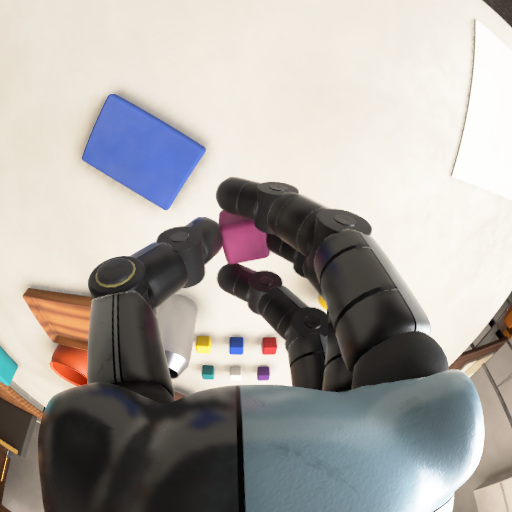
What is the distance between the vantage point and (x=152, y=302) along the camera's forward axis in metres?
0.107

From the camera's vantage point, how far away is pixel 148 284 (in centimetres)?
10.3

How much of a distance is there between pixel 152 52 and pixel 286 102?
0.584 ft

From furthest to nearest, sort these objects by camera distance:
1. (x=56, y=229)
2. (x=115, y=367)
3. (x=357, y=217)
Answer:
(x=56, y=229) → (x=357, y=217) → (x=115, y=367)

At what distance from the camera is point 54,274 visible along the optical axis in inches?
15.08

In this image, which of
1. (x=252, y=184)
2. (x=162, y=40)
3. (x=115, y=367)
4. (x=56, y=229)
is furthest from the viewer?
(x=56, y=229)

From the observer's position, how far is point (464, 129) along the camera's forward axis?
251 mm

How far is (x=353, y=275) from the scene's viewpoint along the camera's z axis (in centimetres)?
6.6

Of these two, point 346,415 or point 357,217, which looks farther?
point 357,217

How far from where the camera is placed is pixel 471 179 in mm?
301

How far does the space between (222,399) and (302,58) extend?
0.321 metres

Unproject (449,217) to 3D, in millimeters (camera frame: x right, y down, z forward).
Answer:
(359, -71, 350)

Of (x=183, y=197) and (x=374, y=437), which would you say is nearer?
(x=374, y=437)

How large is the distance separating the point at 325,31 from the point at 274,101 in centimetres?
11.7

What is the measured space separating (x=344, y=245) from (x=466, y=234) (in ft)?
1.658

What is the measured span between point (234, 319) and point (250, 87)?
39.4 cm

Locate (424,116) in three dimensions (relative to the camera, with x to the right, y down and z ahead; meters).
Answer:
(0.242, -0.201, 0.252)

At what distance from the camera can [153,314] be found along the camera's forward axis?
0.299 ft

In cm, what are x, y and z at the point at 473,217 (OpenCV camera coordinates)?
(43.8, -7.8, 35.0)

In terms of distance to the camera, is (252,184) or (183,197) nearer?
(252,184)

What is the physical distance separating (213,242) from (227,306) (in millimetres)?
320

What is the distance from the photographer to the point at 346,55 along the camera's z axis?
213 mm

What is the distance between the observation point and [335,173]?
307 millimetres
